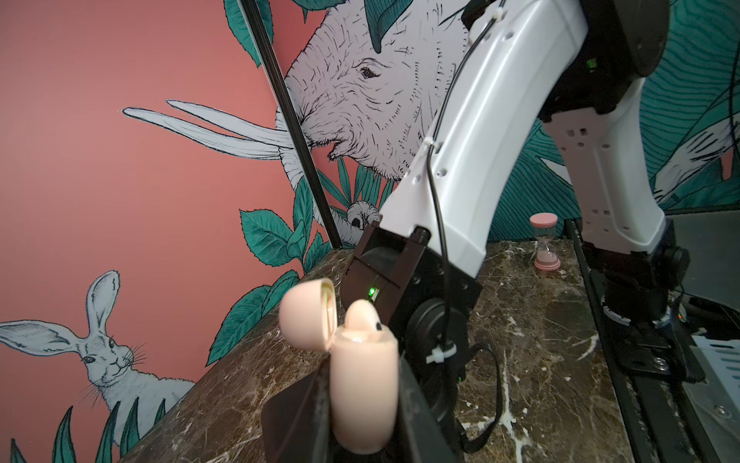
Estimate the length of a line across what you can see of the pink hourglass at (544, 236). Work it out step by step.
Real span: about 11.1 cm
Opposite edges: (543, 212), (547, 271)
Span in pixels = sqrt((547 - 543)^2 + (271 - 212)^2) = 59 px
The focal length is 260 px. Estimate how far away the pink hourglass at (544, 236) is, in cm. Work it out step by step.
Depth = focal length * real span / span in pixels = 260 * 11.1 / 59 = 48.9 cm
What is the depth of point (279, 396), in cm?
16.0
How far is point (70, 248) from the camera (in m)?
0.467
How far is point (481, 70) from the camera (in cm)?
16.9
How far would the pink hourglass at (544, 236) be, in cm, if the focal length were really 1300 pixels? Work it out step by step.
Depth = focal length * real span / span in pixels = 1300 * 11.1 / 59 = 244.6 cm
